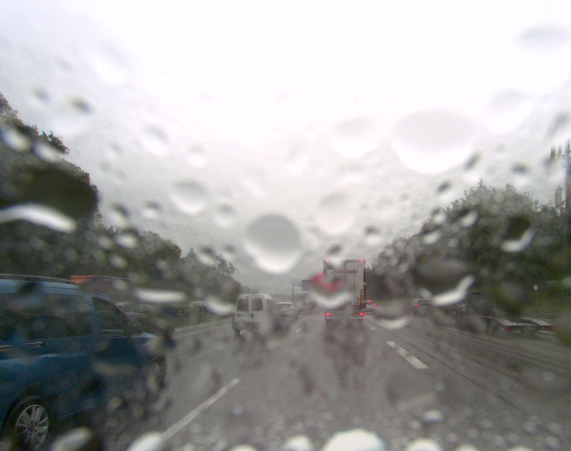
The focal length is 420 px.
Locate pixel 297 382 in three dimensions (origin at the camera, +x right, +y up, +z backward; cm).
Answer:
(23, -279, -716)

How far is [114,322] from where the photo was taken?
5989 mm

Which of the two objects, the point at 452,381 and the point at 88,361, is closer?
the point at 88,361

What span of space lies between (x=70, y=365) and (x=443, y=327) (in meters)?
19.7

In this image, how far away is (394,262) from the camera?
24.4 meters

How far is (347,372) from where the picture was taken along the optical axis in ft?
78.3

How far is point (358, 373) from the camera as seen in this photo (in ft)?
77.3

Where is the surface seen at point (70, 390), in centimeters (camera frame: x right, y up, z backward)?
(-234, -182, -468)

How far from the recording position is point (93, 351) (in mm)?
5230

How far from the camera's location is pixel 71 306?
5.14m

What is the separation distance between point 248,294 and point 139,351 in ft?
42.2

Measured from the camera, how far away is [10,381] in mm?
3920

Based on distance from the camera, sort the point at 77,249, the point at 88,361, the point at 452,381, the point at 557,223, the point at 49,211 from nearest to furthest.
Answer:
the point at 88,361
the point at 452,381
the point at 49,211
the point at 557,223
the point at 77,249

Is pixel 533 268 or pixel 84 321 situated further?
pixel 533 268

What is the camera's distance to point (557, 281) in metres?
44.5

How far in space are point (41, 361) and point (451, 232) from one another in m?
64.1

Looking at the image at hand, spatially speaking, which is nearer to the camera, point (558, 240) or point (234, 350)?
point (234, 350)

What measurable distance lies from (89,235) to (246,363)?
74046 millimetres

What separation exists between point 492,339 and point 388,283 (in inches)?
397

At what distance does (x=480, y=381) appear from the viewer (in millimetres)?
6675

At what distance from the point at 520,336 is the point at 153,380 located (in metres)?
13.3

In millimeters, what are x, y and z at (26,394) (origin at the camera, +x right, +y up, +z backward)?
(-2475, -1629, -4143)

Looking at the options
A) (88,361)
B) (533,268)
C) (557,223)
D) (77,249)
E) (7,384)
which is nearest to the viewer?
(7,384)
